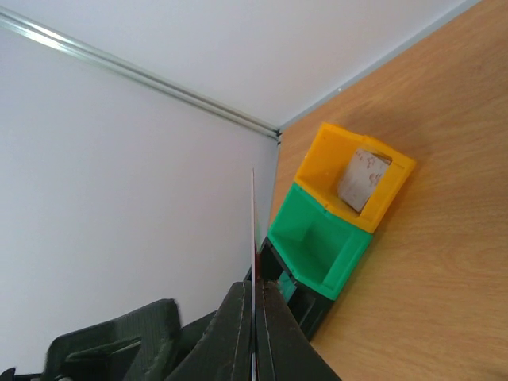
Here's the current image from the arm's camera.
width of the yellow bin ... 12 cm.
